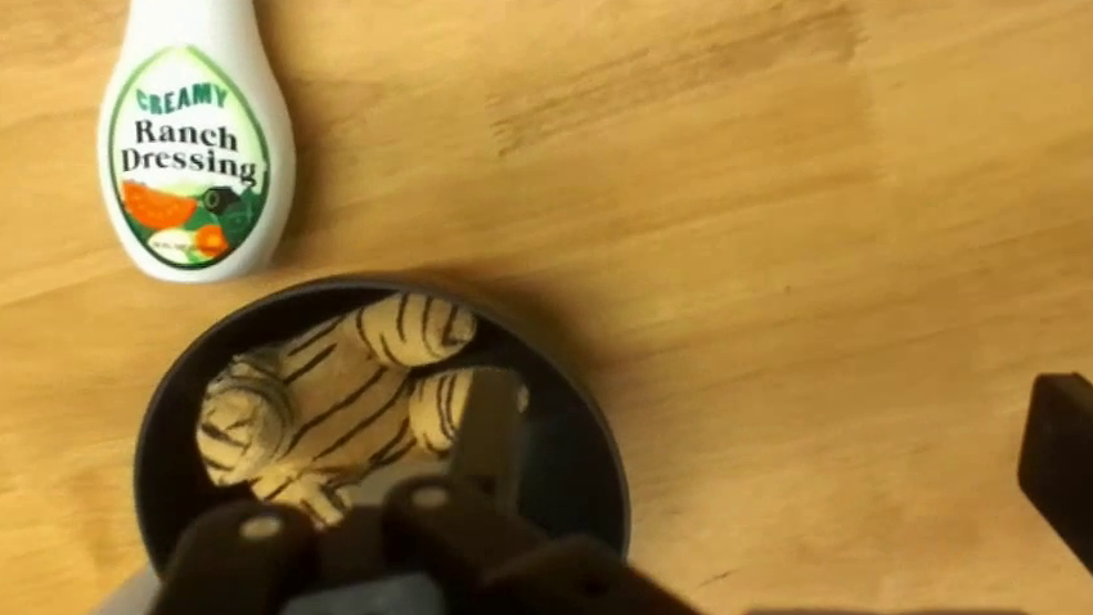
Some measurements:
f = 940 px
(1) Is the tan dark-striped plush toy too wide for a 20 mm grip?
Solution: Yes
(2) To get the tan dark-striped plush toy to the horizontal middle of the wrist-camera image, which way does it need to be moved sideways?
Solution: Right
